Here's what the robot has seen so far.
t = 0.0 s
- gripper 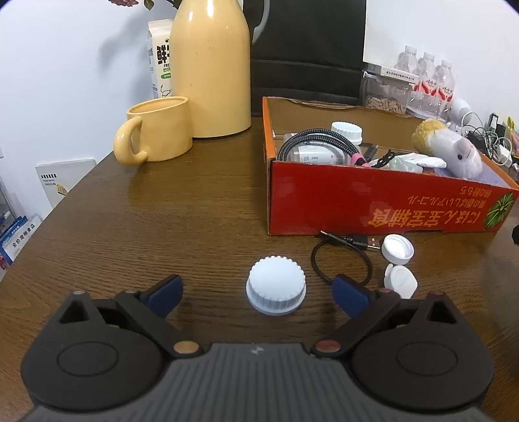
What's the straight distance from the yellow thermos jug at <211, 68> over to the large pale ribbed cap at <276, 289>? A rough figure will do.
13 in
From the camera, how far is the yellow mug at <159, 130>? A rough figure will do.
11 in
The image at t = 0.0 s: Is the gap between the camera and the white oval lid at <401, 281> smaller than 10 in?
yes
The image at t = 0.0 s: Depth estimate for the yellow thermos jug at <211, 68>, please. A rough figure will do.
12 in
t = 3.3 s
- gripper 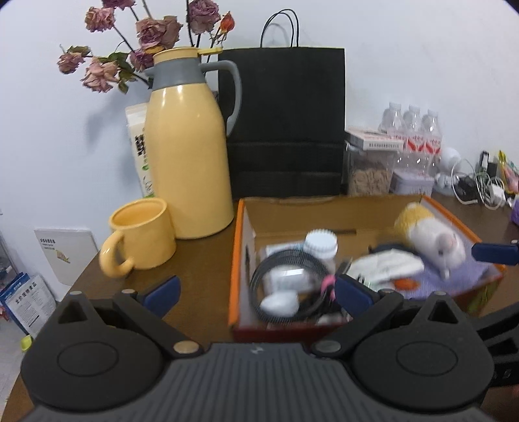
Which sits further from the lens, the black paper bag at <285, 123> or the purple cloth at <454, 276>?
the black paper bag
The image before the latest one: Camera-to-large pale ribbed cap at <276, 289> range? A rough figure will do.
6 in
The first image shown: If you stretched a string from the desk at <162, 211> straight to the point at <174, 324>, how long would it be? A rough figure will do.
5 in
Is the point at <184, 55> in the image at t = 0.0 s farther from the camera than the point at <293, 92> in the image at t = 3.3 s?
no
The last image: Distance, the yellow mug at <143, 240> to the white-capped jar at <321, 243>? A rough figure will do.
9 in
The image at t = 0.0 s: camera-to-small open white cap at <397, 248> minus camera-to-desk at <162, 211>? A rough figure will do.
-2 in
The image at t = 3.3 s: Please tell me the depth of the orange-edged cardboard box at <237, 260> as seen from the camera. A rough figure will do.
9 in
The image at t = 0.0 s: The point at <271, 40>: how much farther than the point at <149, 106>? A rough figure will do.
3 in
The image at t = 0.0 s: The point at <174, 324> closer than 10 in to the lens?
yes
